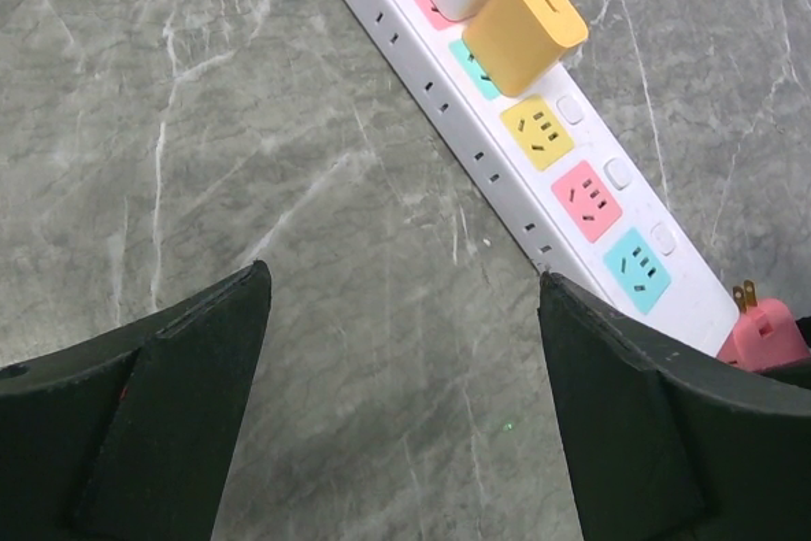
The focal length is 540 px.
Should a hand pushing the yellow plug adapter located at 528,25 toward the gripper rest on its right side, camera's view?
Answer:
Yes
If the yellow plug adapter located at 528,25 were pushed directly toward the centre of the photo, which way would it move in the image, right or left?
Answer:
Left
